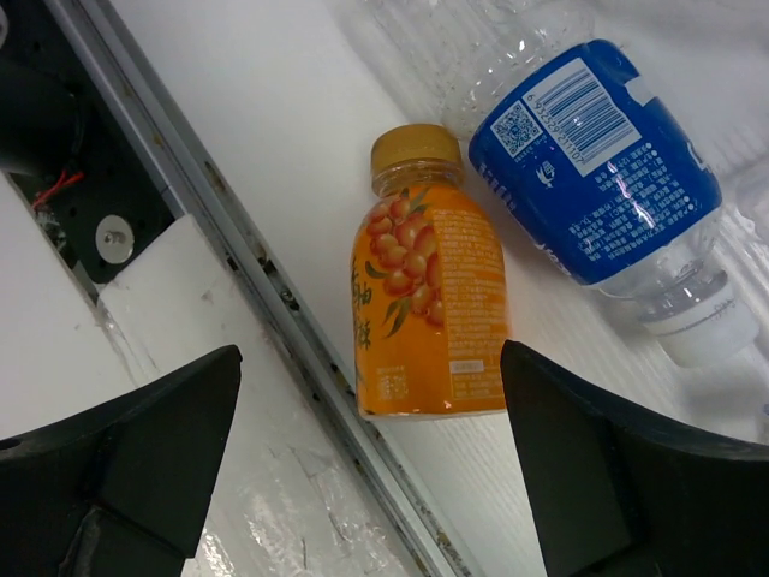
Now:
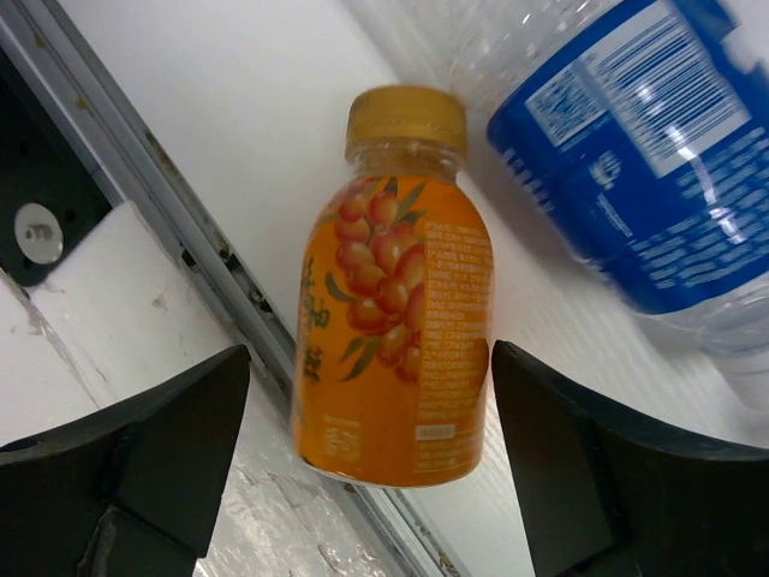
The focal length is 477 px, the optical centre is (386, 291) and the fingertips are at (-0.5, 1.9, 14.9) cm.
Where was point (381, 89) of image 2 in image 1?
[393, 130]
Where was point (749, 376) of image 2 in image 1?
[672, 335]
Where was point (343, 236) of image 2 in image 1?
[373, 233]
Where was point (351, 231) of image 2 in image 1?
[378, 227]
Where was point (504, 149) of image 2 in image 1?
[479, 165]
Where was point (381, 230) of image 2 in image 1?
[399, 221]
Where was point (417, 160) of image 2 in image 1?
[424, 174]
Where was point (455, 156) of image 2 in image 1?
[454, 169]
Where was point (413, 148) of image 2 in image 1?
[420, 166]
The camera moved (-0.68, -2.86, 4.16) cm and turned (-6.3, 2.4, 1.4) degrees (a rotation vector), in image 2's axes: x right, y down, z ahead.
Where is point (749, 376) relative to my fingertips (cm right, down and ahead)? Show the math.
In image 1: (672, 335)
Lens distortion: small
Without the rotation = (672, 335) rotated by (6.3, -2.4, -1.4) degrees = (645, 275)
Disparity in x = 645 − 749 = -104 px
Pixels from centre = 645 − 386 = 259 px
Depth = (focal length × move right − pixels from centre × move ahead) / disparity = (477 × (-0.68) − 259 × 4.16) / (-104) = (-324.36 − 1077.44) / (-104) = -1401.8 / (-104) = 13.5 cm
Right of the camera = (x − centre x) × depth / focal length = (749 − 386) × 13.5 / 477 = 10.3 cm
Down from the camera = (y − centre y) × depth / focal length = (376 − 291) × 13.5 / 477 = 2.4 cm
Offset = (right, down, depth) − fingertips = (10.3, 2.4, 13.5) − (-0.5, 1.9, 14.9) = (10.8, 0.5, -1.4) cm
Between the fingers? no
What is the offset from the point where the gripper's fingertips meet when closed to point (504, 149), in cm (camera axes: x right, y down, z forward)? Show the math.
In image 1: (479, 165)
Lens distortion: small
Without the rotation = (479, 165) rotated by (6.3, -2.4, -1.4) degrees = (458, 106)
Disparity in x = 458 − 504 = -46 px
Pixels from centre = 458 − 386 = 72 px
Depth = (focal length × move right − pixels from centre × move ahead) / disparity = (477 × (-0.68) − 72 × 4.16) / (-46) = (-324.36 − 299.52) / (-46) = -623.88 / (-46) = 13.6 cm
Right of the camera = (x − centre x) × depth / focal length = (504 − 386) × 13.6 / 477 = 3.4 cm
Down from the camera = (y − centre y) × depth / focal length = (149 − 291) × 13.6 / 477 = -4.0 cm
Offset = (right, down, depth) − fingertips = (3.4, -4.0, 13.6) − (-0.5, 1.9, 14.9) = (3.9, -5.9, -1.3) cm
Between the fingers? no
